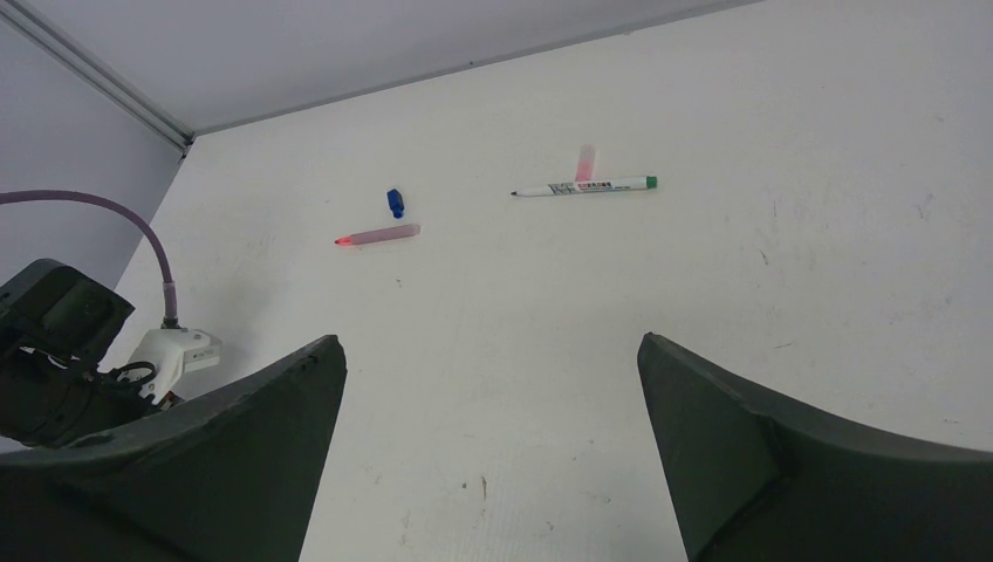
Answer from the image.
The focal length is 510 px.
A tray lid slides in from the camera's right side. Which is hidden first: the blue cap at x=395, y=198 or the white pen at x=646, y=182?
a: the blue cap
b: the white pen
b: the white pen

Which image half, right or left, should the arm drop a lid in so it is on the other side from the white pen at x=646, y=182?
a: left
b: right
a: left

